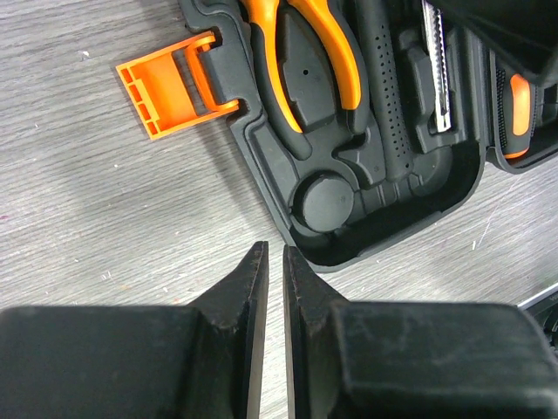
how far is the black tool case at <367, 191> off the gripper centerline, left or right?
Around 6.0 centimetres to the right.
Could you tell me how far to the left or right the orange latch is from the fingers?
Close to 5.8 centimetres to the left.
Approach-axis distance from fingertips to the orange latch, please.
6.9 centimetres more.
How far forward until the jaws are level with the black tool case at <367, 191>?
Close to 7.3 centimetres.
